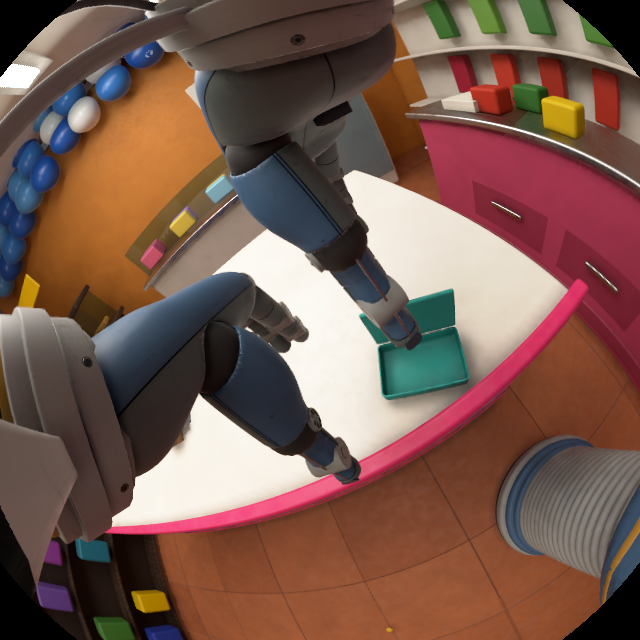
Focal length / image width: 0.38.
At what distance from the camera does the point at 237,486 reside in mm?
435

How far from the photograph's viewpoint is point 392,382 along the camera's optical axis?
0.409m

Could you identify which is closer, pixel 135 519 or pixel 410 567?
pixel 135 519

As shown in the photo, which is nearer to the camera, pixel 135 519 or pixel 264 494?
pixel 264 494

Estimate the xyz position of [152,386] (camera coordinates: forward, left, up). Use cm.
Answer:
(6.6, 5.6, -2.2)

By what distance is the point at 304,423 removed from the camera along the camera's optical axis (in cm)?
13.8

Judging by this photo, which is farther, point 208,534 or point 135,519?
point 208,534

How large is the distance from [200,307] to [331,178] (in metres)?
0.219

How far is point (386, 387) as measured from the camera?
16.10 inches

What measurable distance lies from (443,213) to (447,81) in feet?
7.542

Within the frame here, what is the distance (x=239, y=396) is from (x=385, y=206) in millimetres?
746

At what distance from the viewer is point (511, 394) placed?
95.5cm

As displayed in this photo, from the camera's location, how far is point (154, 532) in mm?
401

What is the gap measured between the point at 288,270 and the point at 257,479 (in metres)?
0.593

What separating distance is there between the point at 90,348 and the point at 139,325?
2.4 centimetres

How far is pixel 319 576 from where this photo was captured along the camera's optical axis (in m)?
0.842

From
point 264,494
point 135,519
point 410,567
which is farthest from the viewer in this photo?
point 410,567

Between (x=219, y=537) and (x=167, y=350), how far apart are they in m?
2.153

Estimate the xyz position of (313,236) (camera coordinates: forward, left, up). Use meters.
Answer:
(0.127, 0.004, 0.046)

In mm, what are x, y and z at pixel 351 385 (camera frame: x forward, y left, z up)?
(449, -60, -125)

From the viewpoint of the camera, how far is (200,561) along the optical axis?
3.681 ft

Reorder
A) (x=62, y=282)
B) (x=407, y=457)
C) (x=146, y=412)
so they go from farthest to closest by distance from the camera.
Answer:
(x=62, y=282), (x=407, y=457), (x=146, y=412)

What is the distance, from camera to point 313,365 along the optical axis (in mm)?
516
